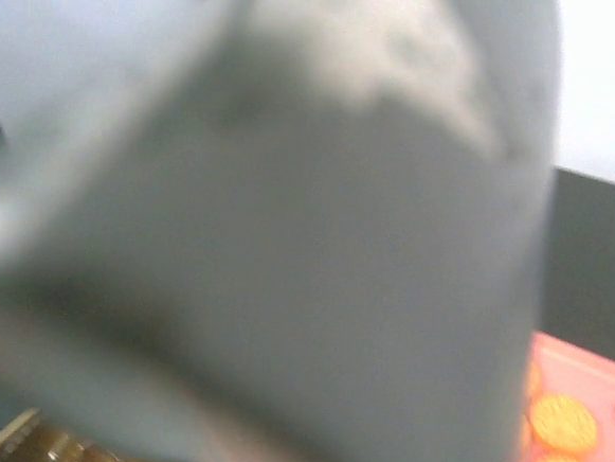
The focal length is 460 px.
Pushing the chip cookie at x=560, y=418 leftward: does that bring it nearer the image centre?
Yes.
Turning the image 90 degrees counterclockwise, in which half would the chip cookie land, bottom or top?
Top.
